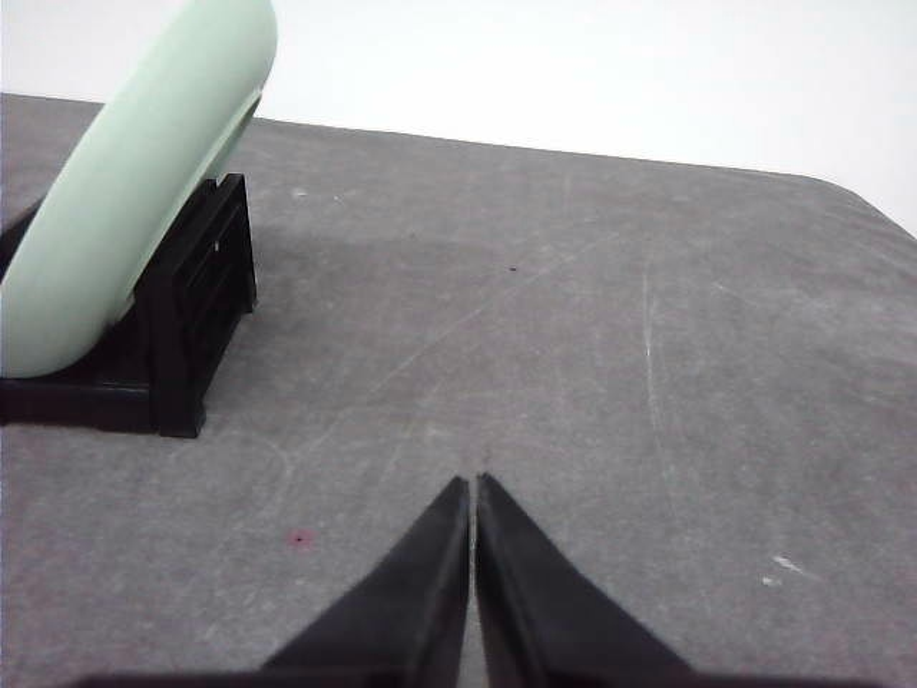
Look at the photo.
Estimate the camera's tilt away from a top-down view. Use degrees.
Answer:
56 deg.
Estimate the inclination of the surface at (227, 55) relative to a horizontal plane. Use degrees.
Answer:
90 deg.
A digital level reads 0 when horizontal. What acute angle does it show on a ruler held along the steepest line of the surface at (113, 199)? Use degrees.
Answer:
86 deg.
